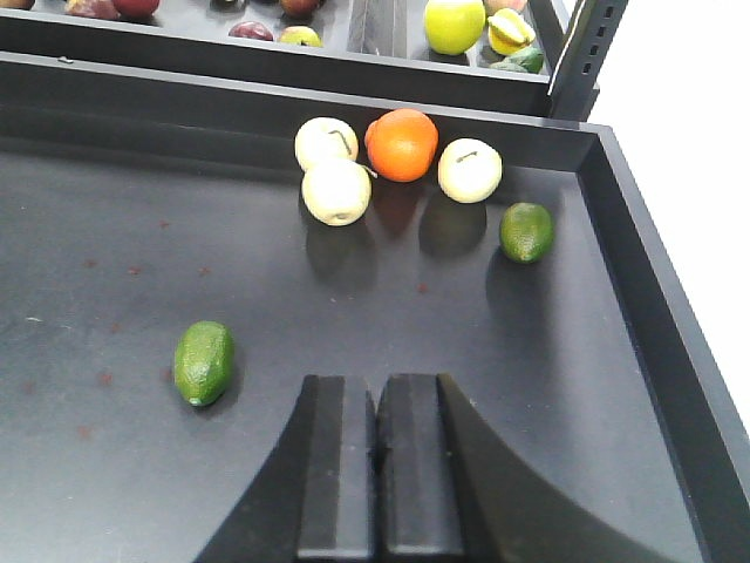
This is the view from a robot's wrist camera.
Tell me the distance from the camera to the orange. Reply in plain English.

71.8 centimetres, roughly.

What's the minimum gripper opening that fits around the orange? Reply in plain English.

That'd be about 9.1 centimetres.

